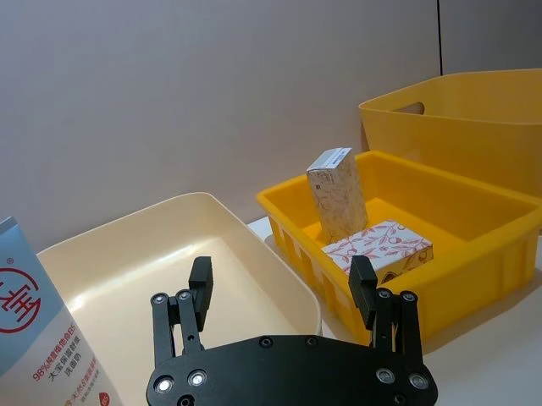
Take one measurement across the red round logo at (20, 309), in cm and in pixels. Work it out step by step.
Real span ≈ 3.5 cm
Edge pixels: (20, 271), (20, 331)
Span in the image = 331 - 271 = 60 px
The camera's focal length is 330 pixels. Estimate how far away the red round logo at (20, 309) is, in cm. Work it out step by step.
Depth = focal length × real span / span in the image = 330 × 3.5 / 60 = 19.2 cm
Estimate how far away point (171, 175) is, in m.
0.452
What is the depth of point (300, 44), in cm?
45.7
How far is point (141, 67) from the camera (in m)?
0.396
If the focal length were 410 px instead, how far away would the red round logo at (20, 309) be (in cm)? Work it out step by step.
Depth = focal length × real span / span in the image = 410 × 3.5 / 60 = 23.9 cm
